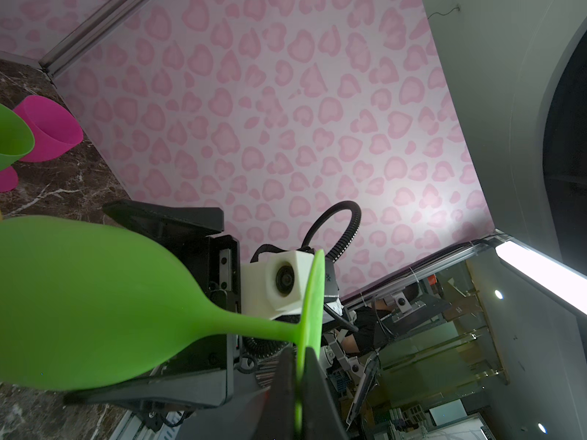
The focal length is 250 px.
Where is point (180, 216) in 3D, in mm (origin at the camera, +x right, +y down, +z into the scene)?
(-81, -2, 178)

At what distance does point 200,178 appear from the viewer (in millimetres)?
784

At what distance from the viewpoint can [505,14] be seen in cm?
160.4

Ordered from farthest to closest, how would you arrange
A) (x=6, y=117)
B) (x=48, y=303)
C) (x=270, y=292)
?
(x=6, y=117), (x=270, y=292), (x=48, y=303)

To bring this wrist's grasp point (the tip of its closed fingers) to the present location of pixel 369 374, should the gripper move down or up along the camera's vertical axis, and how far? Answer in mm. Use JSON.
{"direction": "down", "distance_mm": 381}

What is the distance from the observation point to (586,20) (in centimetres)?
127.8

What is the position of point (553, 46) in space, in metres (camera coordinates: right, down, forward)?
(1.548, -0.964, 1.447)

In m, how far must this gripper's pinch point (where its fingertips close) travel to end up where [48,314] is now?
0.100

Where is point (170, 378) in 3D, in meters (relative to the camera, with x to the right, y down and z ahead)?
(-0.070, 0.085, 0.142)

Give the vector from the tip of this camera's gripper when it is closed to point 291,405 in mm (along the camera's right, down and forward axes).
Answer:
(-1, -4, -28)

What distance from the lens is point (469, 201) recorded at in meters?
0.766

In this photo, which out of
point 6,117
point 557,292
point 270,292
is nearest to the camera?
point 270,292

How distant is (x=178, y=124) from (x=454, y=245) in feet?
3.062

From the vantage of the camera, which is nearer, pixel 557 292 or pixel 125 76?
pixel 557 292

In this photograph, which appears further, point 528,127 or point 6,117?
point 528,127

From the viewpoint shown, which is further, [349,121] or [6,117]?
[349,121]

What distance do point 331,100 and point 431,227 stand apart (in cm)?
49.2

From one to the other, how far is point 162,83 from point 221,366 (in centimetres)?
77.0

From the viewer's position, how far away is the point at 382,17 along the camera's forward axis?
2.103ft

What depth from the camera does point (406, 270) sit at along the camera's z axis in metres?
0.826

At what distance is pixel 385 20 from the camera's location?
25.29 inches

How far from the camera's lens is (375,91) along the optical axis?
2.279 ft

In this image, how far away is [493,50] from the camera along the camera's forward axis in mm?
1783

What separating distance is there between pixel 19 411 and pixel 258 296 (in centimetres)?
44.6

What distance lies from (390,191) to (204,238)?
68.5 centimetres

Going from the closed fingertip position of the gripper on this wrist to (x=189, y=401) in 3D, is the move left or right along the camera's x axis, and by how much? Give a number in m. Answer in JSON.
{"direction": "left", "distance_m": 0.062}

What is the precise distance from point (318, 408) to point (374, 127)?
0.761m
